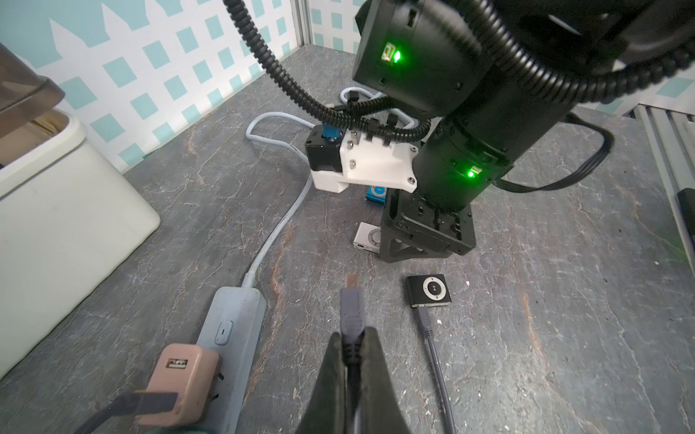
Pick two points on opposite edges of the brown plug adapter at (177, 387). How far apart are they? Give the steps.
True span ≈ 3.9 cm
Opposite edges: (150, 378), (206, 398)
Span in pixels = √((206 - 150)² + (398 - 378)²) = 59 px
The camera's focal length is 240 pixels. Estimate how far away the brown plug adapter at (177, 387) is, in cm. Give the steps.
Depth = focal length × true span / span in pixels = 240 × 3.9 / 59 = 15.9 cm
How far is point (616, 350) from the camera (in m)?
0.23
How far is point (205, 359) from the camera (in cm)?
17.0
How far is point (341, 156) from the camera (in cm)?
18.1
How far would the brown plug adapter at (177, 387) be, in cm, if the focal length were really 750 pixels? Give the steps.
Depth = focal length × true span / span in pixels = 750 × 3.9 / 59 = 49.6 cm
